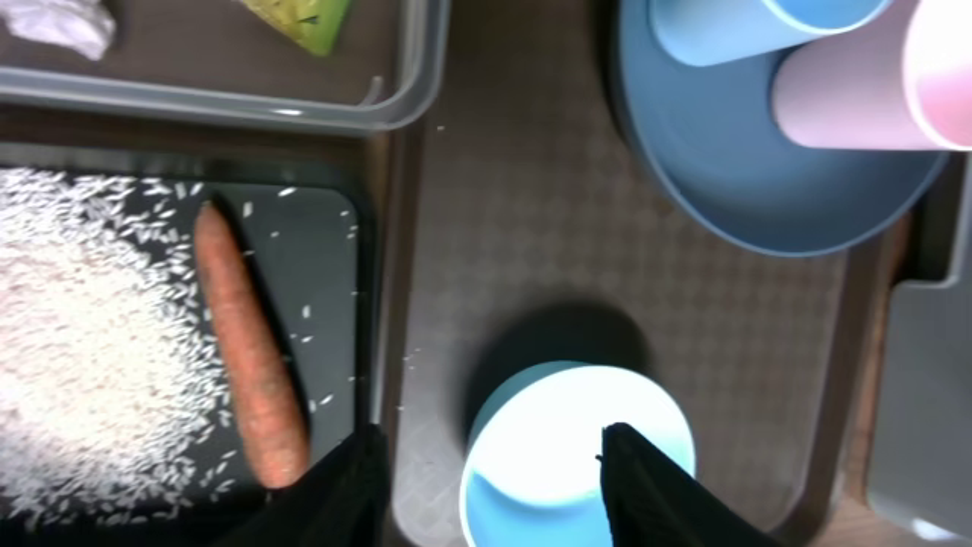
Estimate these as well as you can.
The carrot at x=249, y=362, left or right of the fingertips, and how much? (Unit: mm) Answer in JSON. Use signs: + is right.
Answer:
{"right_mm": -106}
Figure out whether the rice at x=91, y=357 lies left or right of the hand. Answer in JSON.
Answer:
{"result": "left"}
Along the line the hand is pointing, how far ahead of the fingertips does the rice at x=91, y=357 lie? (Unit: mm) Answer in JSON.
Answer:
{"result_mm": 111}
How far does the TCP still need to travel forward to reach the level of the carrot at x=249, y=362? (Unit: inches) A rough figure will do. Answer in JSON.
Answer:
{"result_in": 4}
